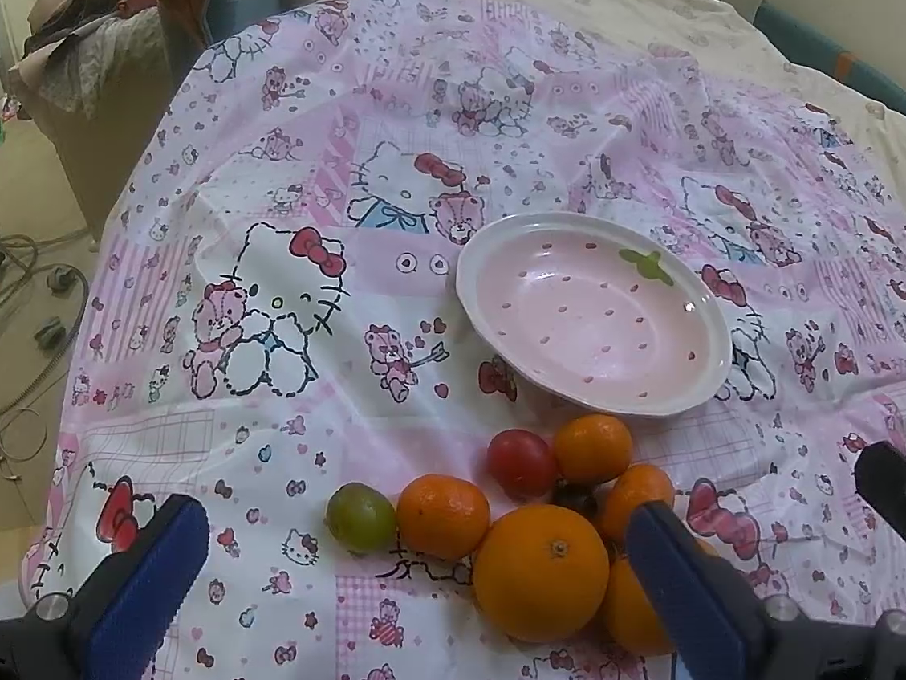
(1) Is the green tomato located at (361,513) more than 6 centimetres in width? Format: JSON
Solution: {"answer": false}
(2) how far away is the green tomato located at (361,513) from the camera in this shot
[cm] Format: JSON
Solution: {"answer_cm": 21.1}
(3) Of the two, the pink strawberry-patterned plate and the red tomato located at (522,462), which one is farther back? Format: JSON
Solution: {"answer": "pink strawberry-patterned plate"}
